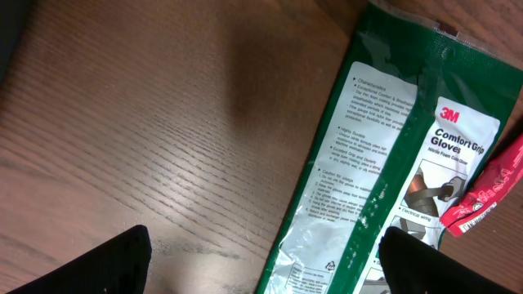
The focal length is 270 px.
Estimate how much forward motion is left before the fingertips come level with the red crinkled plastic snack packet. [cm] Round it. 10 centimetres
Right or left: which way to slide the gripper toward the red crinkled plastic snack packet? right
